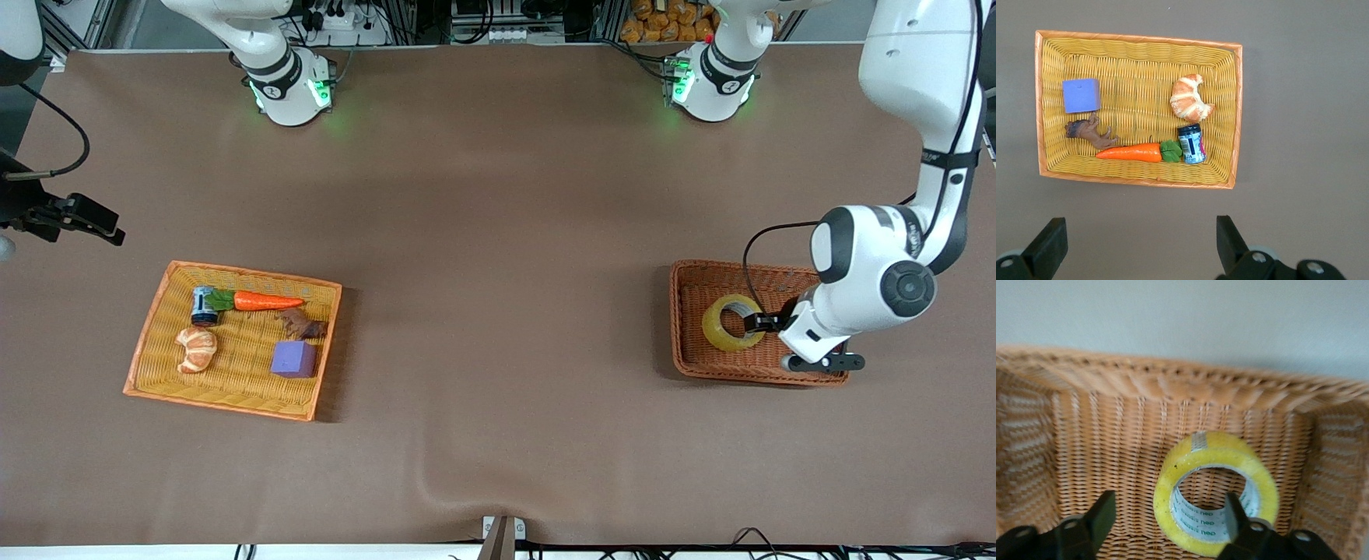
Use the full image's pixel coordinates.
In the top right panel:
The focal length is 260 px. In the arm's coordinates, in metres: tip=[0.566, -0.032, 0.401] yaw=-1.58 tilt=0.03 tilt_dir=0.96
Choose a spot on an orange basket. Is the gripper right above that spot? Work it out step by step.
Orange basket: pixel (1138, 37)
Spot straight below the gripper: (1157, 137)
Gap right in the picture: about -0.033 m
Gap up in the picture: about 0.196 m
Picture right, in the arm's axes = (cos(yaw), sin(yaw)) = (cos(-1.58), sin(-1.58)) = (-0.009, -1.000)
Picture up, in the arm's axes = (-sin(yaw), cos(yaw)) = (1.000, -0.009)
Move = gap right * picture right + gap up * picture up = -0.033 * (-0.009, -1.000) + 0.196 * (1.000, -0.009) = (0.196, 0.031) m
New position = tip + move = (0.566, -0.032) + (0.196, 0.031) = (0.762, -0.001) m
Length of the move = sqrt(0.196^2 + 0.031^2) = 0.198 m
Lined up (within 0.02 m)? 0.198 >= 0.02, so no
